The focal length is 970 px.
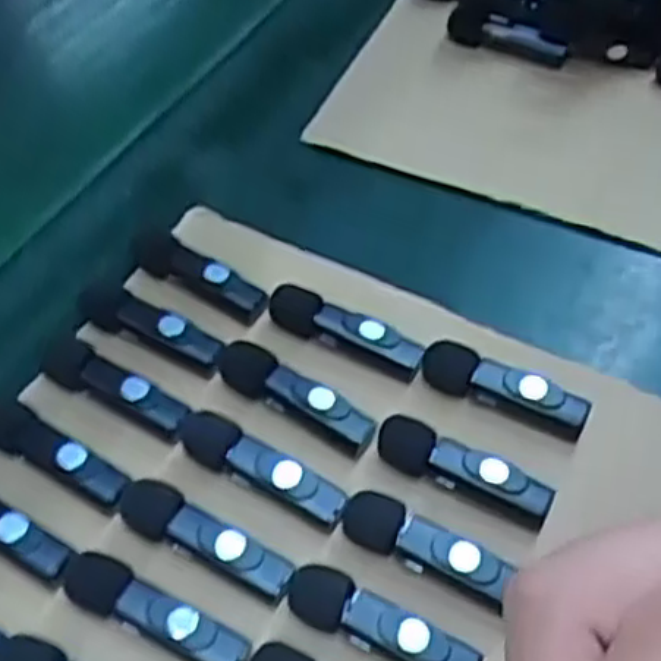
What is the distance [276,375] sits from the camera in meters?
0.369

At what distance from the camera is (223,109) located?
1.635ft

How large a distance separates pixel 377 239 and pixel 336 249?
19 mm

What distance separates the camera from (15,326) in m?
0.402

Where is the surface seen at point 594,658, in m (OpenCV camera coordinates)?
(0.044, 0.055, 0.162)

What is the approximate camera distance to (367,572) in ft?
1.103

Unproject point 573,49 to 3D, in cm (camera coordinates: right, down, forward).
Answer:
(12.8, -14.8, 52.4)

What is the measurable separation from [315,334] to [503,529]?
0.349 feet

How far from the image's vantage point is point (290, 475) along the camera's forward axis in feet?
1.110

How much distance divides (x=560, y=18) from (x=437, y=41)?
0.214 ft

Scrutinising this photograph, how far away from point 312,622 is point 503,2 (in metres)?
0.345

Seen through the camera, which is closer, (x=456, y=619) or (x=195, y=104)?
(x=456, y=619)

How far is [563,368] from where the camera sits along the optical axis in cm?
39.9

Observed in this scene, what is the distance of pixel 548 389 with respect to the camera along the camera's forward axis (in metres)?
0.368

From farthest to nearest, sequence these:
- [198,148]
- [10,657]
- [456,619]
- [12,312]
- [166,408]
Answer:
1. [198,148]
2. [12,312]
3. [166,408]
4. [456,619]
5. [10,657]

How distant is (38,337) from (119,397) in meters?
0.052

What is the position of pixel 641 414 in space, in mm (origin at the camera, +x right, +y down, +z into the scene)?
(120, 32, 381)

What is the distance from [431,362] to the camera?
1.262ft

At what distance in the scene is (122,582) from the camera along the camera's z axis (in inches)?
12.32

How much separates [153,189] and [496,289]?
0.166m

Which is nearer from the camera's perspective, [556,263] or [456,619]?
[456,619]

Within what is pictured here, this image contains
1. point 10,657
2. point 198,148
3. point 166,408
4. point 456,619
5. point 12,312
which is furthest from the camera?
point 198,148

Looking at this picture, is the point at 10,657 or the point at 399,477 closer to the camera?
the point at 10,657
